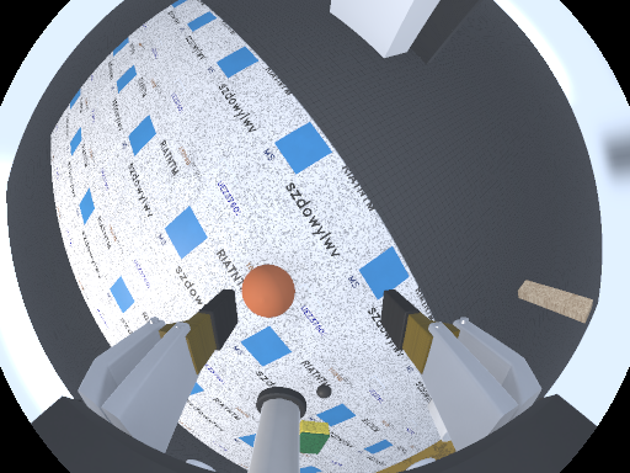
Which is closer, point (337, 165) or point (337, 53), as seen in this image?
point (337, 165)

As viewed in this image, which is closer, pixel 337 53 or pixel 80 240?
pixel 80 240

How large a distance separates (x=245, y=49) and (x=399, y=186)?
2.821ft

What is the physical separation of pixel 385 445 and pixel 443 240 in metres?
0.95

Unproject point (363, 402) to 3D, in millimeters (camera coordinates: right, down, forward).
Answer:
(92, 313, 308)

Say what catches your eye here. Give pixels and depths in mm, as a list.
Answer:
- ball (268, 291): 221 mm
- sponge (313, 436): 270 mm

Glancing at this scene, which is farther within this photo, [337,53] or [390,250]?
[337,53]

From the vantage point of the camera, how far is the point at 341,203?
0.928 ft

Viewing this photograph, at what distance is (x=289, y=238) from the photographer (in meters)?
0.28

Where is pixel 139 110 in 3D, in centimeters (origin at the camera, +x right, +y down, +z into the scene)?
(-33.6, -24.2, 25.5)

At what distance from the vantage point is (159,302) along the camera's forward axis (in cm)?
28.1

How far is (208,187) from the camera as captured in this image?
0.27m

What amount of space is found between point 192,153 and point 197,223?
10.9 cm

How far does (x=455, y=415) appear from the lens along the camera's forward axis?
0.04 metres

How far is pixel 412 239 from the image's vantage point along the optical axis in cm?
95.3

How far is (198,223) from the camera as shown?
276 millimetres

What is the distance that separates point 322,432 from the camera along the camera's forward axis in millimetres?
278

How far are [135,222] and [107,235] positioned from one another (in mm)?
96
